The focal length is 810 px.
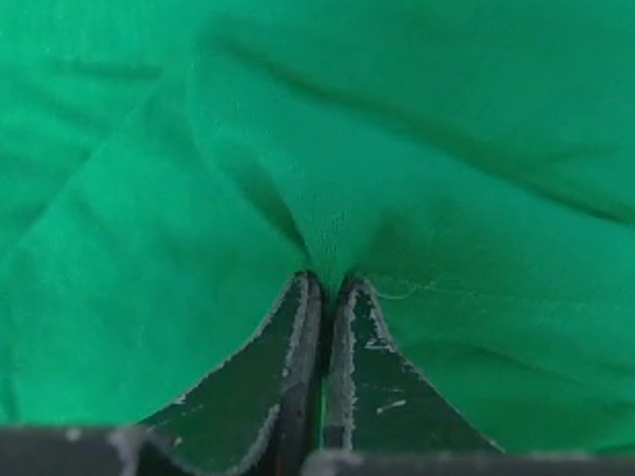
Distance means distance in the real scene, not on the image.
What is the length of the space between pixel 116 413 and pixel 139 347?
0.016 meters

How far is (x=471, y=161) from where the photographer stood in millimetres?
181

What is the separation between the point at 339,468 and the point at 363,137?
14.3 centimetres

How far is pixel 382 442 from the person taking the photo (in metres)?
0.078

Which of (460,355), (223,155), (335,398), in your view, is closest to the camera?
(335,398)

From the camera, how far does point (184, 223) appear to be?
0.172m

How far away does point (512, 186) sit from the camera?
0.596 ft

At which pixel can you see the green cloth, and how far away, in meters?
(537,50), 0.177 meters

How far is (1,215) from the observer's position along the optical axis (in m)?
0.169

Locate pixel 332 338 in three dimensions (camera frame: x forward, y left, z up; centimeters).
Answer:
(11.6, -0.2, -1.4)

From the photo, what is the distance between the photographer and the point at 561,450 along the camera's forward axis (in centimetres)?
19.7

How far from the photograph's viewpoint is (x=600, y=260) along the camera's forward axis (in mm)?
186

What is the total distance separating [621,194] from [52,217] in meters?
0.128

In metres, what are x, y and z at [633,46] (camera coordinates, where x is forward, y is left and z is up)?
(0.180, -0.073, 0.044)

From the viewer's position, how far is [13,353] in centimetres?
17.5

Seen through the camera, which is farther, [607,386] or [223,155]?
[607,386]

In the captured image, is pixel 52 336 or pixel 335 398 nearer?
pixel 335 398

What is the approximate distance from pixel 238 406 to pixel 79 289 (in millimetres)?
96
